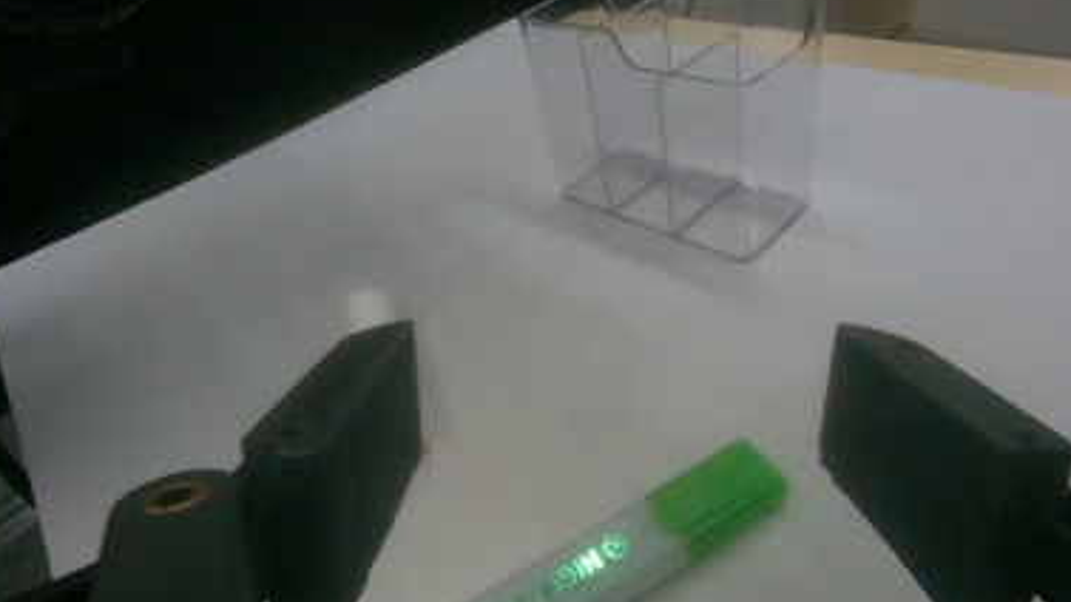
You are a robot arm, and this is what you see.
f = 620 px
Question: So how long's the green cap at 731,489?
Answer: Estimated 3.8 cm.

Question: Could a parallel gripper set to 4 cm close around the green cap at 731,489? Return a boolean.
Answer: True

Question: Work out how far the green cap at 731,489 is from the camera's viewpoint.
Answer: 19.1 cm or so.

